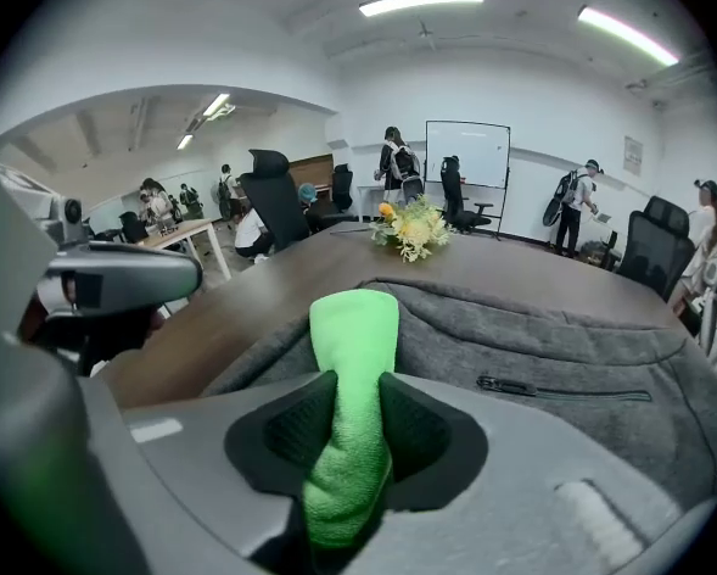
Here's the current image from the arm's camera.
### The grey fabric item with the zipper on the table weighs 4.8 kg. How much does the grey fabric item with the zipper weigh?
4.8 kg

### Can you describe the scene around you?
I'm in a white-walled room with a large brown table, office chairs and bright ceiling lights. Several people are around the room, some of them wearing backpacks, and a whiteboard stands near the far wall. A bunch of flowers and a grey fabric item with a zipper are on the table in front of me.

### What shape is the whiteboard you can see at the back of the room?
Rectangular

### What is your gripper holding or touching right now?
My gripper is holding a green cloth between its dark fingers.

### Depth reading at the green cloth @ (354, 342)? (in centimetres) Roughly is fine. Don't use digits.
Eleven centimetres

